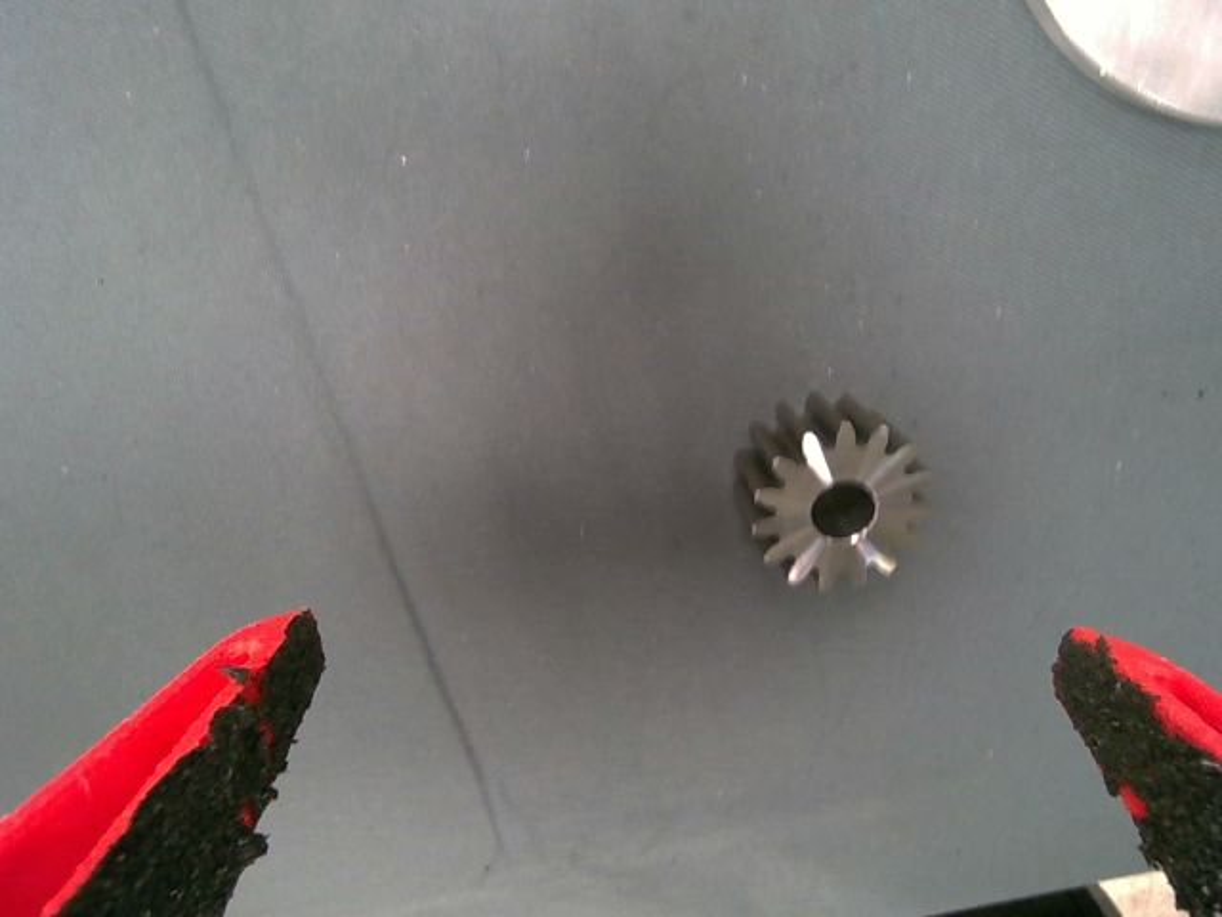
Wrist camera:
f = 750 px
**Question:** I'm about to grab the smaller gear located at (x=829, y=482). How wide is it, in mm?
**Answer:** I'd put it at 41 mm.

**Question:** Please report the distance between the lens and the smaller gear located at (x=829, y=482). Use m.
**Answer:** Its depth is about 0.169 m.

